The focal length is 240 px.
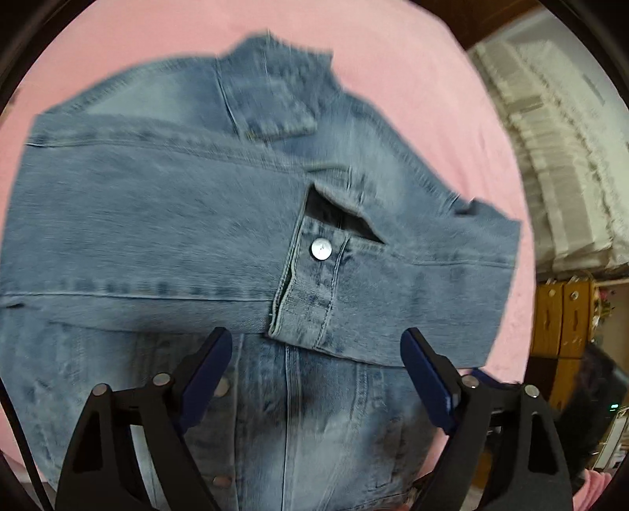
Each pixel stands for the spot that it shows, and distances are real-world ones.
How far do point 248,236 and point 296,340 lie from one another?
0.310ft

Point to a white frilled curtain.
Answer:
(550, 157)

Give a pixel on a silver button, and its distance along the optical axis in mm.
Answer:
(320,249), 206 mm

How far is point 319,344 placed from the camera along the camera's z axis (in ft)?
0.662

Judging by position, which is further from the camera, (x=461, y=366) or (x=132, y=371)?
(x=461, y=366)

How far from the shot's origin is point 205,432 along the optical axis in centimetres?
15.3

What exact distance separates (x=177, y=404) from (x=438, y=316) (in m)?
0.243

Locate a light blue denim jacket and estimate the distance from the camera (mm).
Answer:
[165,219], 158 mm

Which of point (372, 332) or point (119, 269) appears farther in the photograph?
point (372, 332)

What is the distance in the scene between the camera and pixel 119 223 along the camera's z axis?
142 millimetres

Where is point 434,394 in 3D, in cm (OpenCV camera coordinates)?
(4.5, 4.9, 7.3)

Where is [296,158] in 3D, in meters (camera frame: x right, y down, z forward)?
(-0.018, -0.100, 0.214)

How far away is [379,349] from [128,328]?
224mm

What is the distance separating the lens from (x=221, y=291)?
173 millimetres

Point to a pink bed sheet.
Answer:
[393, 59]

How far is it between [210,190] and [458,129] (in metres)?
0.452

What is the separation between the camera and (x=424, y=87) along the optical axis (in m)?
0.362

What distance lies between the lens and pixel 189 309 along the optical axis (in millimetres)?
162

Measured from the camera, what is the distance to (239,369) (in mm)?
177

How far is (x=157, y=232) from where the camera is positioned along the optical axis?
155 millimetres
